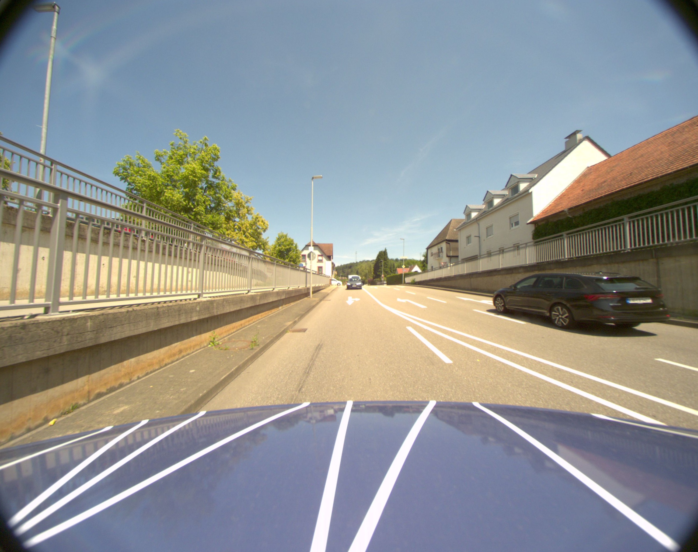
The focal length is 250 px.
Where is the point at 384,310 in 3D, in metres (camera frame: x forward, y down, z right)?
(11.41, 1.50, 1.60)

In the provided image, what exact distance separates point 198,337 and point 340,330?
3885mm

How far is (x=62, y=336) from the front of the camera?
2417mm

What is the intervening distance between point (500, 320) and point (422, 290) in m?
15.7

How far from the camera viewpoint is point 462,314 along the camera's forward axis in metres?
9.70

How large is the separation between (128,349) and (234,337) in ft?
10.2

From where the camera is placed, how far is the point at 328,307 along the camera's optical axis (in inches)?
529

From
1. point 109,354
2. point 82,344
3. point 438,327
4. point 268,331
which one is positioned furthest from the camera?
point 438,327

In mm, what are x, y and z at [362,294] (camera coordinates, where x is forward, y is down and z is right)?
(21722, 1357, 1081)

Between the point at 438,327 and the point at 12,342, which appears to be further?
the point at 438,327

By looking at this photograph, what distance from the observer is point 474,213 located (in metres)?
31.7

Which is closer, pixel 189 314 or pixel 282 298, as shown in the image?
pixel 189 314

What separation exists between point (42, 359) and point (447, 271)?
25.8 meters

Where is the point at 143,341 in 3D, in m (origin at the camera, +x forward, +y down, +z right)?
(3.35, 0.85, -2.83)

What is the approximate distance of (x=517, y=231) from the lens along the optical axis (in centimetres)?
2354

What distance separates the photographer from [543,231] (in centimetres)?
2011

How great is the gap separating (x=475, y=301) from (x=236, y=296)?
12673 millimetres

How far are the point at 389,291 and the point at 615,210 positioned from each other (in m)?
15.9

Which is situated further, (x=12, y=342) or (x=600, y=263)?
(x=600, y=263)

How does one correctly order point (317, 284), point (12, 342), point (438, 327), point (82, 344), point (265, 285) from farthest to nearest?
1. point (317, 284)
2. point (265, 285)
3. point (438, 327)
4. point (82, 344)
5. point (12, 342)

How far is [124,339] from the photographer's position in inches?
122

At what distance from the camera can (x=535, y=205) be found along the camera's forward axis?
21.5 metres

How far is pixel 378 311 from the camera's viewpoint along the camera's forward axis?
452 inches
